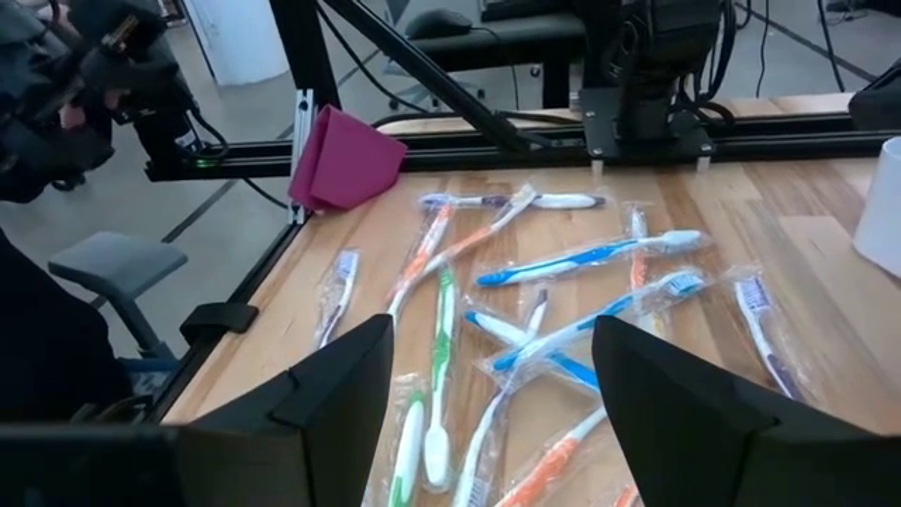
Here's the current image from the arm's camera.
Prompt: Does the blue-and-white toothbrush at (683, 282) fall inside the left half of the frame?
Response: no

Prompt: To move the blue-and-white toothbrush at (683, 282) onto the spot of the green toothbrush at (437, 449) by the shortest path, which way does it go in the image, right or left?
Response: left

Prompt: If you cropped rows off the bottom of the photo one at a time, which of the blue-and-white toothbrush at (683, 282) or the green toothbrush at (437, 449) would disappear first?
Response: the green toothbrush

